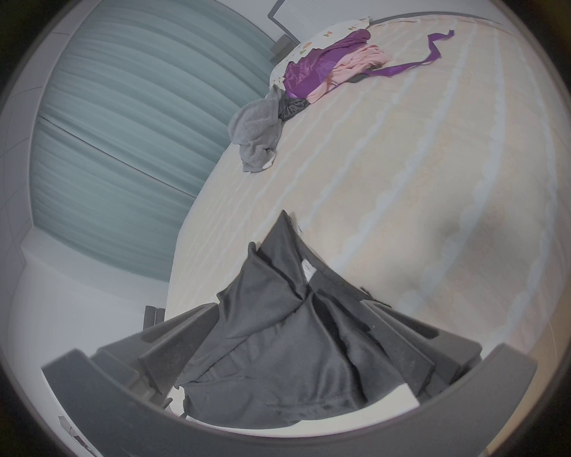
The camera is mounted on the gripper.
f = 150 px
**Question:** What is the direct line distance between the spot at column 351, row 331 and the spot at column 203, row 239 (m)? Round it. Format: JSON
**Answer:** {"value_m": 0.56}

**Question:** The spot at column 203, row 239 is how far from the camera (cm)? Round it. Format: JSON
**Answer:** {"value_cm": 54}

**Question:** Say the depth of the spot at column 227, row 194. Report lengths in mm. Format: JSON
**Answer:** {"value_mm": 515}

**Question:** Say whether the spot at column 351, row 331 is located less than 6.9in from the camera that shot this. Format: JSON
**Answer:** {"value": true}

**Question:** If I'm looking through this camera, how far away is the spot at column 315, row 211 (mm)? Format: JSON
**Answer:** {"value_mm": 201}

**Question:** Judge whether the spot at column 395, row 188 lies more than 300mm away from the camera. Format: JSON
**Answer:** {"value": false}

